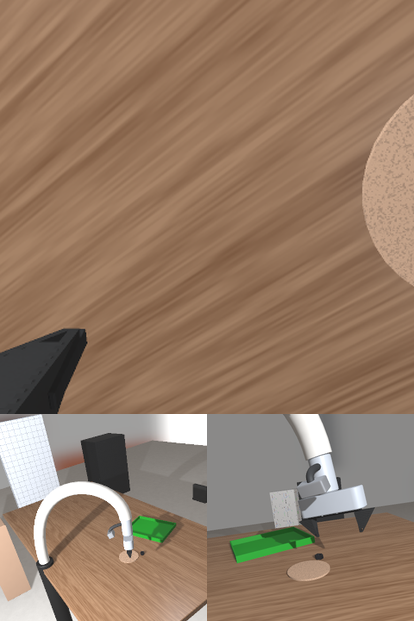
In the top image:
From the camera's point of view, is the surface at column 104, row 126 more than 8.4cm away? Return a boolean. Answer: True
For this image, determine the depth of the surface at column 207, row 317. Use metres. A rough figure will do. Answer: About 0.22m.
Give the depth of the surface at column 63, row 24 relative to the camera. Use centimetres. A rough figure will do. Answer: 18cm.
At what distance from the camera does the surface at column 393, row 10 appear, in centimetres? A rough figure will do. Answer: 16cm or so.
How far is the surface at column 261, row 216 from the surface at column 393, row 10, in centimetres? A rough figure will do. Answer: Around 9cm, point to point.
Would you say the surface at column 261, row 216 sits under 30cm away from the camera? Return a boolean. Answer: True
